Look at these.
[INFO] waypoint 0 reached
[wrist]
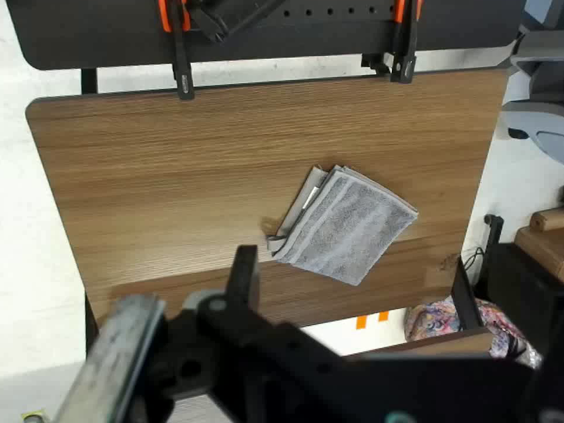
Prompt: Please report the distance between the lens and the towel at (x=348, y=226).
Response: 69.7 centimeters

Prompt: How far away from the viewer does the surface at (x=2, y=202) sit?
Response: 123.9 centimeters

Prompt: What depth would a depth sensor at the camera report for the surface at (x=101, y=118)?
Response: 53.9 centimeters

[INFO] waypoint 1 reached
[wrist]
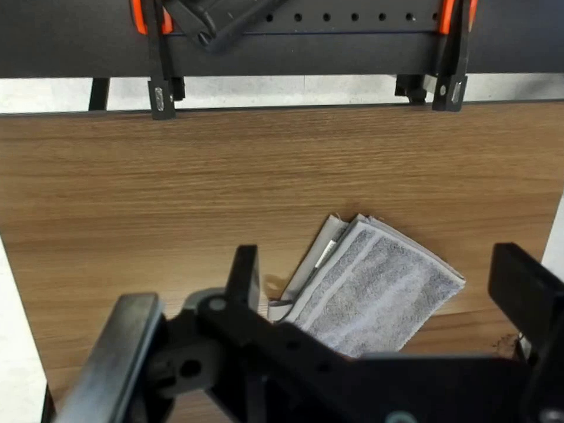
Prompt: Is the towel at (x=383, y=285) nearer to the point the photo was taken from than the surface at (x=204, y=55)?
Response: no

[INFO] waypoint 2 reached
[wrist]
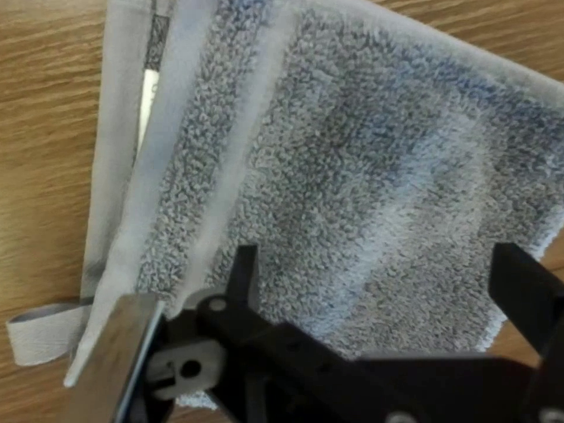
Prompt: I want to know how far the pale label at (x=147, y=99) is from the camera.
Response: 17.8 centimeters

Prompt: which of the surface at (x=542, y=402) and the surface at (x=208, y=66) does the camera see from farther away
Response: the surface at (x=208, y=66)

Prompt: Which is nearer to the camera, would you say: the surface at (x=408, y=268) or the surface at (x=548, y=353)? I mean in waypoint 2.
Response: the surface at (x=548, y=353)

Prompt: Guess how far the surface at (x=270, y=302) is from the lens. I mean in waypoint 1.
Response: 55.2 centimeters

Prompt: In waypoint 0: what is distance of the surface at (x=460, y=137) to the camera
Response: 65.4 centimeters

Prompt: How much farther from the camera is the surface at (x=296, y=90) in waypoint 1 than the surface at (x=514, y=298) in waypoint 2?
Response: 87.3 centimeters

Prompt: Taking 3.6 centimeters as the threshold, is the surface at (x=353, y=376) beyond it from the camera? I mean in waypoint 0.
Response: yes

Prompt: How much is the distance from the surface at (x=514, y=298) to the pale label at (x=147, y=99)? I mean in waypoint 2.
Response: 15.6 centimeters

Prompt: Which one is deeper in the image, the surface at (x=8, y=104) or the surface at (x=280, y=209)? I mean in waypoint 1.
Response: the surface at (x=8, y=104)

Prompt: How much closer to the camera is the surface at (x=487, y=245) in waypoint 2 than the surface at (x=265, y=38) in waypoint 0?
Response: 31.8 centimeters

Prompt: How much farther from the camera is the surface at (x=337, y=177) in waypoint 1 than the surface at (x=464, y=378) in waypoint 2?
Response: 39.8 centimeters

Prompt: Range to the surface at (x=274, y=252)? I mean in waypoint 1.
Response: 51.9 centimeters

